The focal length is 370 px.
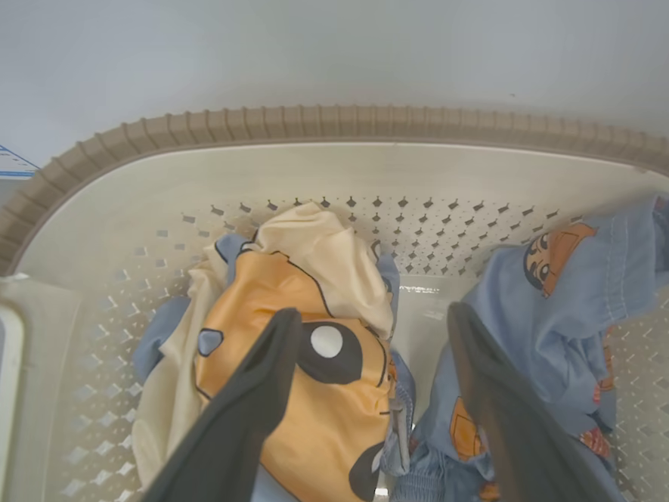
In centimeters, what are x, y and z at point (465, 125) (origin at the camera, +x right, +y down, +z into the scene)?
(4.7, -4.5, 12.7)

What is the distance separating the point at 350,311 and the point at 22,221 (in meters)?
0.121

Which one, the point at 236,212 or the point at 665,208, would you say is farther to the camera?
the point at 236,212

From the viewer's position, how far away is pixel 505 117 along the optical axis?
0.413ft

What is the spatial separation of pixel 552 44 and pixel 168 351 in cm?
20.8

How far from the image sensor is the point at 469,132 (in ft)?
0.425

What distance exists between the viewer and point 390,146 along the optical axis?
139 mm

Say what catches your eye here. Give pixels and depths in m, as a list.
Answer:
- basket (385, 122): 0.130 m
- orange garment (326, 416): 0.157 m
- light blue garment (582, 288): 0.137 m

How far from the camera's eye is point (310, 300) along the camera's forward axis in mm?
175

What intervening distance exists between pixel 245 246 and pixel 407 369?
11.7 cm

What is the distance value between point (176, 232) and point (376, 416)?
12.1 cm

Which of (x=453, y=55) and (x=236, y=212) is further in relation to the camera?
(x=236, y=212)

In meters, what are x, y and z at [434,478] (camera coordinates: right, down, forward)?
(0.050, 0.116, 0.183)

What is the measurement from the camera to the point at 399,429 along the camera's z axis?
0.197 meters

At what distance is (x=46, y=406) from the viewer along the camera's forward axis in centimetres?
14.3

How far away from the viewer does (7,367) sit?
13.0 cm

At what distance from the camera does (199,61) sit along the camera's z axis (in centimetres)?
14.1
